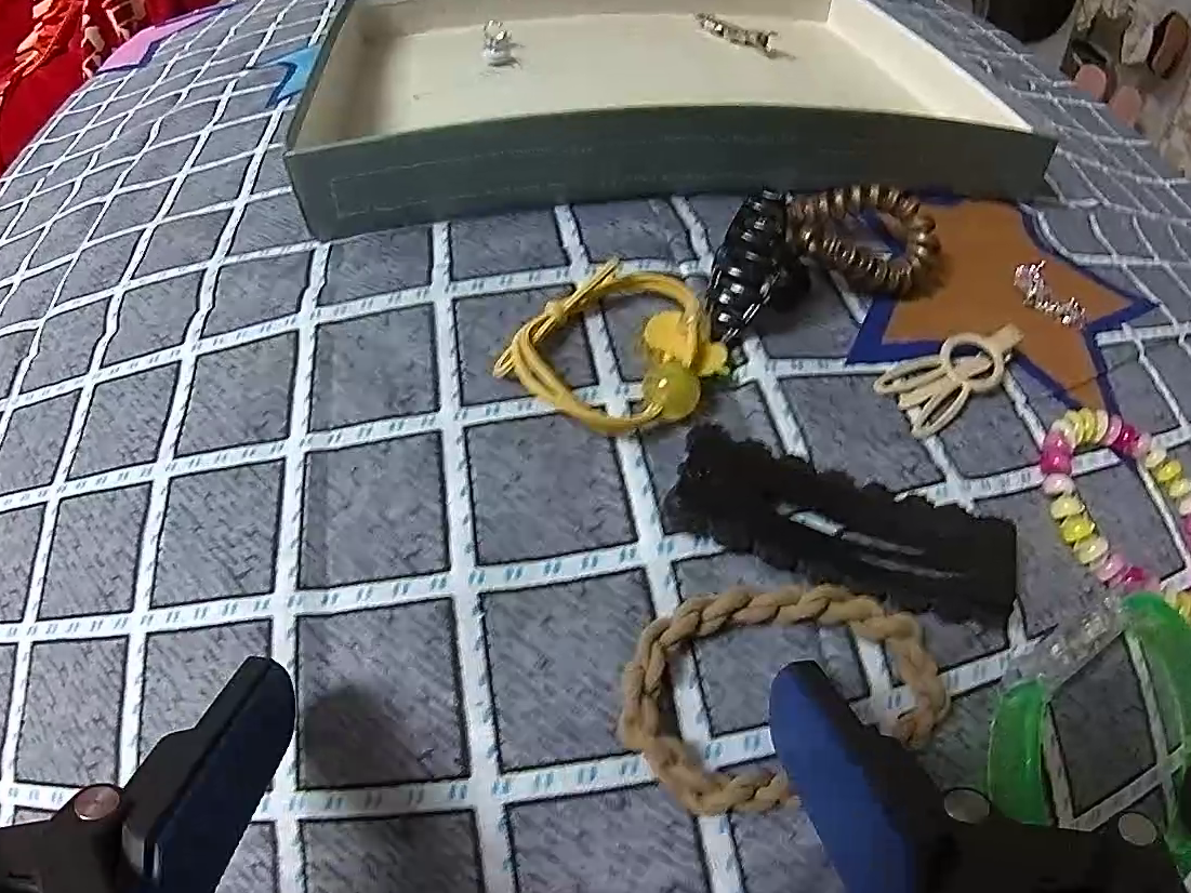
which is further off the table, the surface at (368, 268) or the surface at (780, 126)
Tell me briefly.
It's the surface at (780, 126).
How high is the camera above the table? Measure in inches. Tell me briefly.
The camera is at 4.9 inches.
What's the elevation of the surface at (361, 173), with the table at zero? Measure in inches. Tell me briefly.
Its height is 0.9 inches.
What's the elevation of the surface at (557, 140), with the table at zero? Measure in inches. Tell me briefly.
It's 1.0 inches up.
